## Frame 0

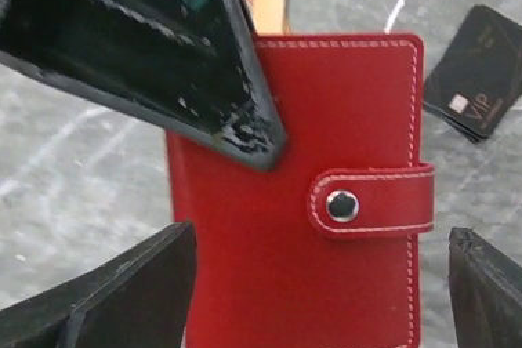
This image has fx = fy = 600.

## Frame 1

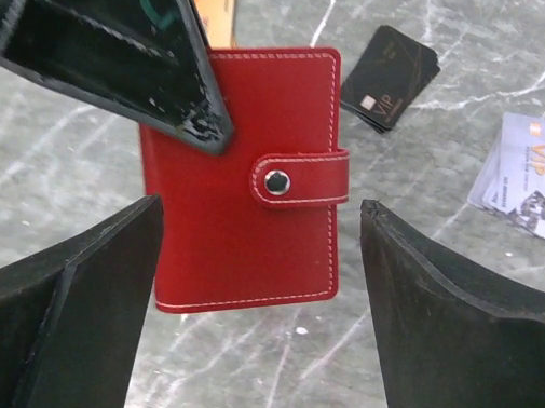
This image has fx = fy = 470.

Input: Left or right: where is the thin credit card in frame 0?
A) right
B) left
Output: A
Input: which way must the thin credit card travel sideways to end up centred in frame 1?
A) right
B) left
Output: B
